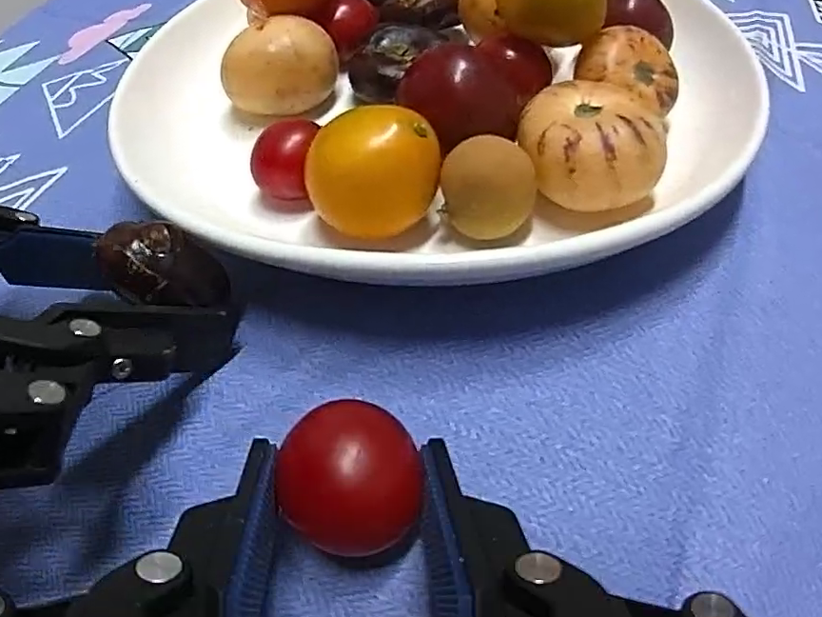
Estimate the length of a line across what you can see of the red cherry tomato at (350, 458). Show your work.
True span ≈ 3.2 cm
Endpoints: (350, 399), (350, 558)
Span in pixels = 558 − 399 = 159 px
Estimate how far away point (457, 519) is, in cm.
9.1
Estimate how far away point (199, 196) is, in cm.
19.0
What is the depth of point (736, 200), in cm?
16.8
